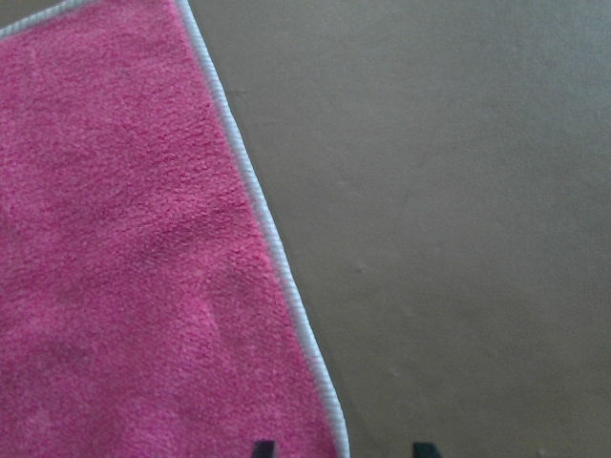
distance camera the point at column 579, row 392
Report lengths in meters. 0.160 m
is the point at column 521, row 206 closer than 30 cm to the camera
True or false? true
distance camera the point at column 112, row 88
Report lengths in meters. 0.198 m
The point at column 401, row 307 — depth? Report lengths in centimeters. 17.1 cm
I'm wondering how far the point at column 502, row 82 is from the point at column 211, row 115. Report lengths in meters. 0.123 m
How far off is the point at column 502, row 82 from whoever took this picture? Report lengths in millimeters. 183 mm
